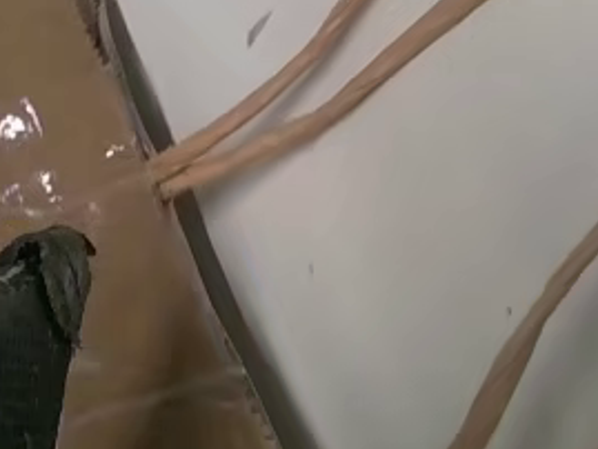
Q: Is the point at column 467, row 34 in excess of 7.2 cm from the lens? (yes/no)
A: yes
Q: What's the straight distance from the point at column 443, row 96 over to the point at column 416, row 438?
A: 4.7 cm
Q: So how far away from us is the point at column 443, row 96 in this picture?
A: 12.3 cm
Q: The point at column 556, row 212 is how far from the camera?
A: 10.9 cm
